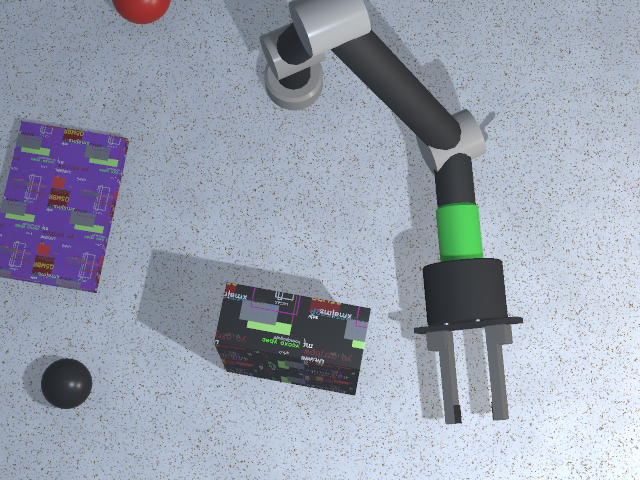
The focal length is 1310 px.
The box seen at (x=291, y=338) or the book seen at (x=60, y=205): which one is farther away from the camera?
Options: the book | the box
the book

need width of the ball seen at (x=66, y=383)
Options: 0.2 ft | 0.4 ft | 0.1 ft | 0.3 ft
0.2 ft

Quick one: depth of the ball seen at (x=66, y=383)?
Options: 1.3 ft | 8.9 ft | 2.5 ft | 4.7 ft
4.7 ft

